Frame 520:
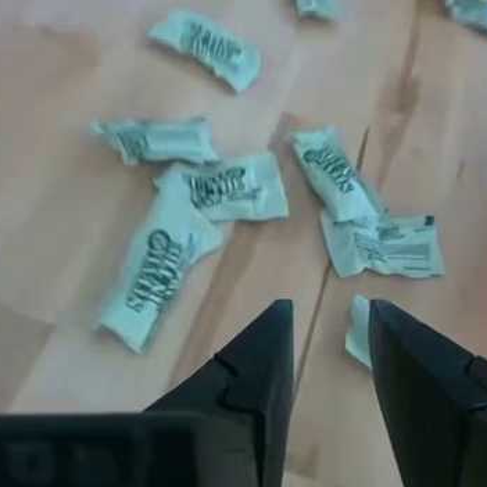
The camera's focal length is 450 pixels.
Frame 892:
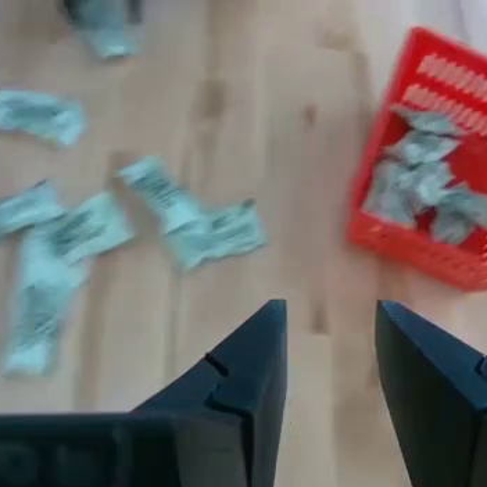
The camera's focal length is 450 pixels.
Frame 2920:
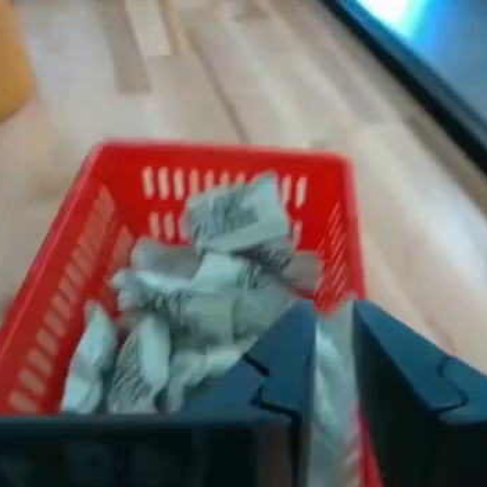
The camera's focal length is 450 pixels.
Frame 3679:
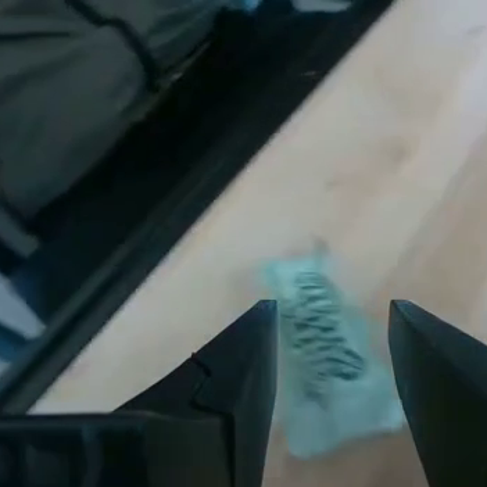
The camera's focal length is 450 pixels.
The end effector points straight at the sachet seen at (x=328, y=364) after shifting 3 mm left and 16 mm down.
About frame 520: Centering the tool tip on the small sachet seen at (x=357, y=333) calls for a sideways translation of 13 mm right.
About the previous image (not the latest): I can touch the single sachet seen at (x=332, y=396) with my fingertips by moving 1 mm left, 29 mm down and 10 mm forward.
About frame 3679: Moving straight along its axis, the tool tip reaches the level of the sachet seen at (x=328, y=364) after 7 mm.
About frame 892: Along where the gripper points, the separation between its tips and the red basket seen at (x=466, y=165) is 228 mm.
